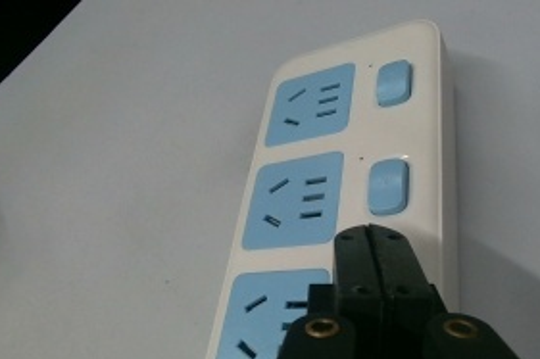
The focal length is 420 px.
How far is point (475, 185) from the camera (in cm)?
14.5
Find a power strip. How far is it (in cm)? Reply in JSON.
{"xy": [354, 162], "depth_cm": 13.4}
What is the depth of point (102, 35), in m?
0.375
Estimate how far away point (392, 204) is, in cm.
11.9
